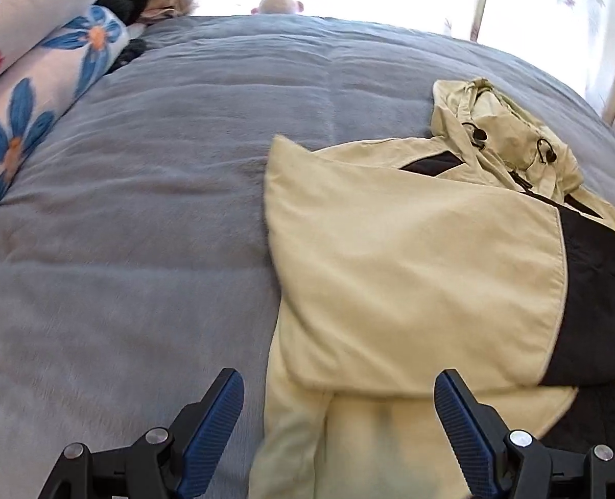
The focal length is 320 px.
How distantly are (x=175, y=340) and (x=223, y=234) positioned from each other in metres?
0.094

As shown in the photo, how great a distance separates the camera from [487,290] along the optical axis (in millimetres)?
192

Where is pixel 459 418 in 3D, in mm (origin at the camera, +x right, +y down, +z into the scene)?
(45, 49, 74)

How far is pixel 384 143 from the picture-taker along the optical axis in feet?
1.048

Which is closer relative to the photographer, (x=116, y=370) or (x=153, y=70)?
(x=116, y=370)

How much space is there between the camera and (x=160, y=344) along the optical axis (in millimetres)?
178

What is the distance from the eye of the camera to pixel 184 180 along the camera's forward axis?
28.4 centimetres

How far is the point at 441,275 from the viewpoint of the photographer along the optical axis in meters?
0.197

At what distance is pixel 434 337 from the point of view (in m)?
0.172

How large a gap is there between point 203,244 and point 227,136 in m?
0.158

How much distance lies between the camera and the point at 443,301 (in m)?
0.183

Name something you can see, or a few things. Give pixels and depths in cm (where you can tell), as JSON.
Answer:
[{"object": "grey bedspread", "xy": [133, 233], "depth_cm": 24.0}, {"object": "flowered quilt", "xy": [16, 100]}]

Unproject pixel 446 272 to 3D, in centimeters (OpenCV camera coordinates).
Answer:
(9.5, 1.4, 20.0)

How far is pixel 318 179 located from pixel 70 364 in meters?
0.239

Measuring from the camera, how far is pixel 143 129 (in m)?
0.350

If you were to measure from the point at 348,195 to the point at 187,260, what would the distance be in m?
0.136

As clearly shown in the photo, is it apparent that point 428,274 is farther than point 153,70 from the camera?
No
